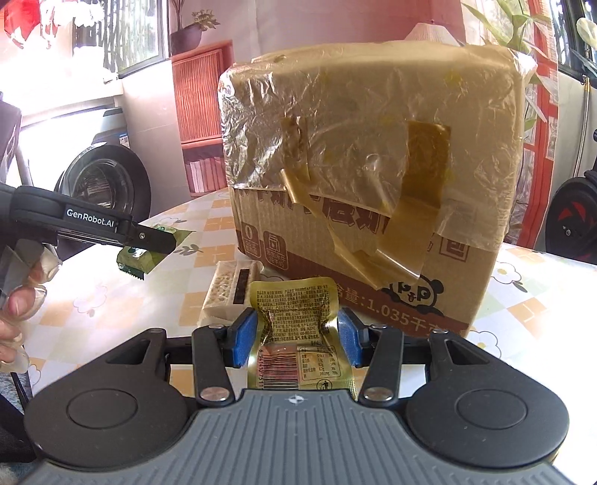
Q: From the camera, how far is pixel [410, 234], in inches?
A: 6.1 inches
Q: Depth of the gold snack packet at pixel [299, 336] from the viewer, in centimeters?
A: 13.3 centimeters
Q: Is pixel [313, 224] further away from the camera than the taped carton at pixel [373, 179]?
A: yes
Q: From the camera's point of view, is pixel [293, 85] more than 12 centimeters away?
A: yes
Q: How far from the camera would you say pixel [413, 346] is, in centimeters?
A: 8.3 centimeters
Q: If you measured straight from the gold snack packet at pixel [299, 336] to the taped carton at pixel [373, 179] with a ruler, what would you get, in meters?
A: 0.118 meters
